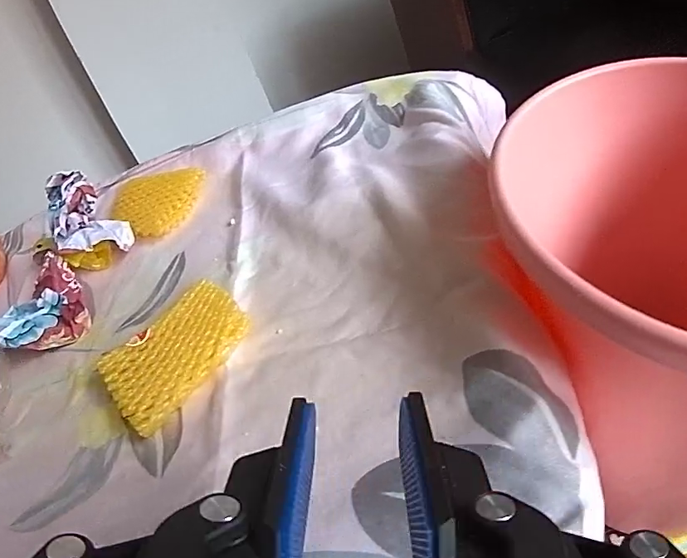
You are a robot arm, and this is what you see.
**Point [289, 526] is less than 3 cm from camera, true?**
no

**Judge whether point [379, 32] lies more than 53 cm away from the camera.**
yes

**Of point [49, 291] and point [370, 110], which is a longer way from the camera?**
point [370, 110]

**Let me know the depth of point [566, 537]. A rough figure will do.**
7 cm

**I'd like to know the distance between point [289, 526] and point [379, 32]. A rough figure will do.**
132 cm

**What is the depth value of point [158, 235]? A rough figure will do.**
35 cm

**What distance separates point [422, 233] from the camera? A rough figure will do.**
24 cm

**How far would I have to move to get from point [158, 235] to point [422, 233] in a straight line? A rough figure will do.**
20 cm

